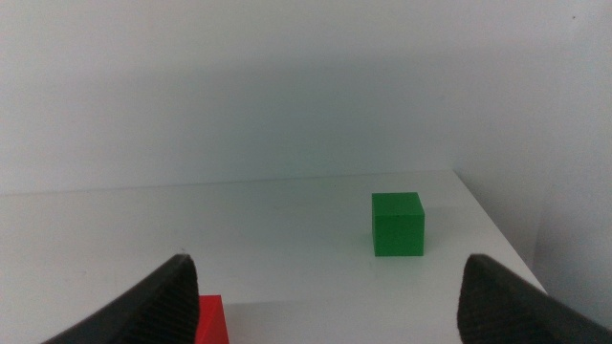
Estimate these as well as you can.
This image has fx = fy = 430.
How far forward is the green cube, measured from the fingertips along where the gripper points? 11.6in in the pointing direction.
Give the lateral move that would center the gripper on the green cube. 3.3in right, approximately.
